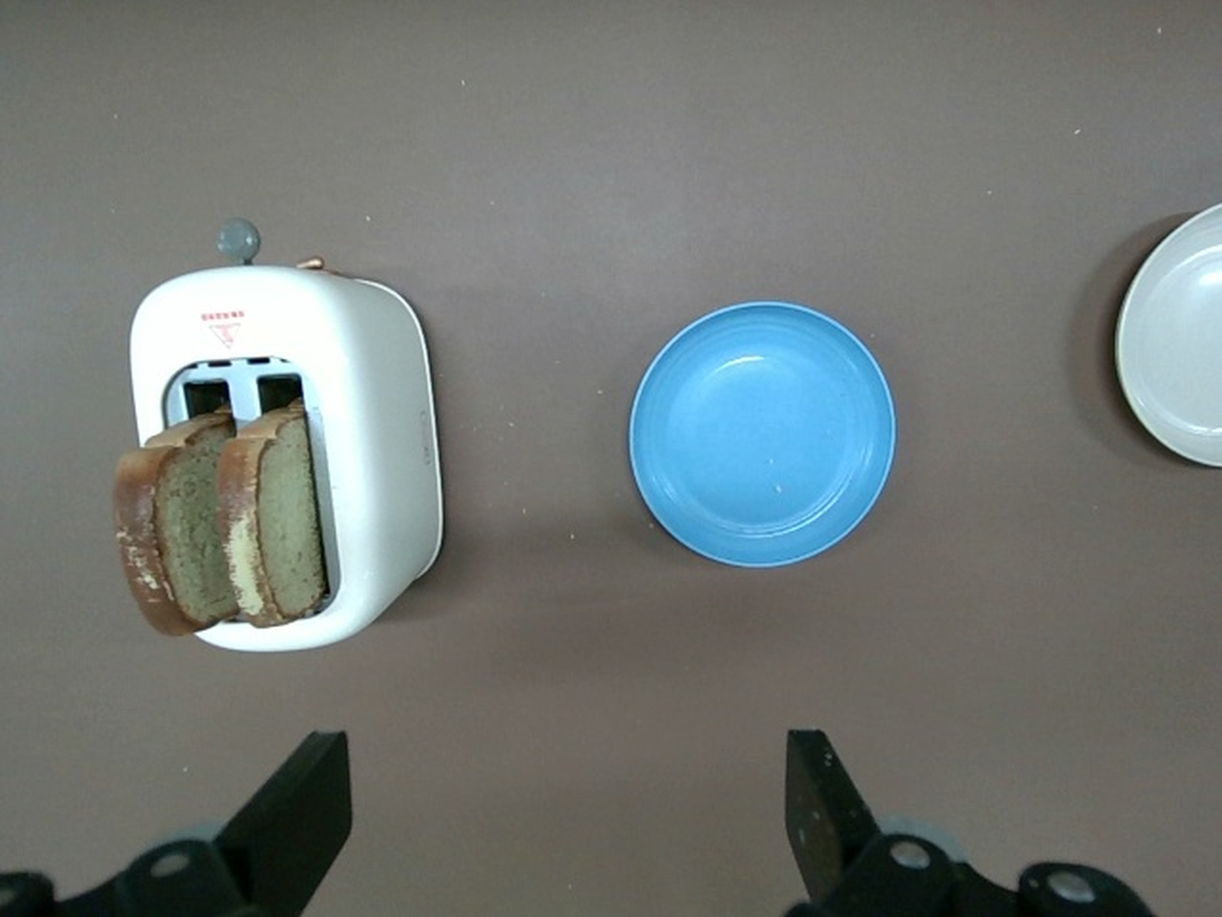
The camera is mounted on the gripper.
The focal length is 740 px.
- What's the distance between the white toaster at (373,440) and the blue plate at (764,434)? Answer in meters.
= 0.288
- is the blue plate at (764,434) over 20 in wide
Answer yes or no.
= No.
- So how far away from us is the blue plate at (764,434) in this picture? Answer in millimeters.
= 565
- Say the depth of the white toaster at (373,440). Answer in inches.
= 16.8
